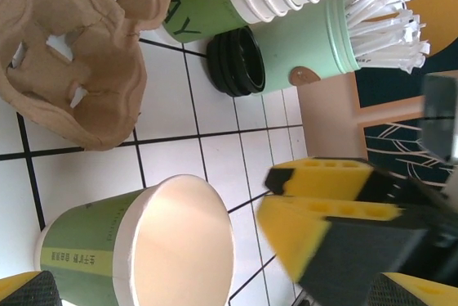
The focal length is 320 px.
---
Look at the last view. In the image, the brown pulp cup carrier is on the left.
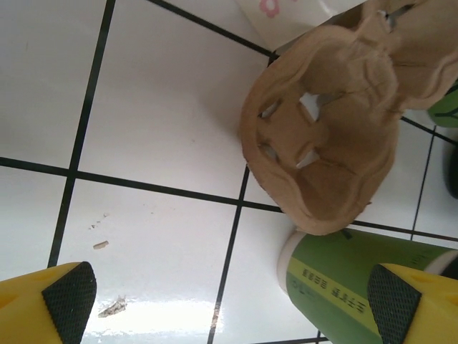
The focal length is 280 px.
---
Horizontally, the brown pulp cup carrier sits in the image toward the right.
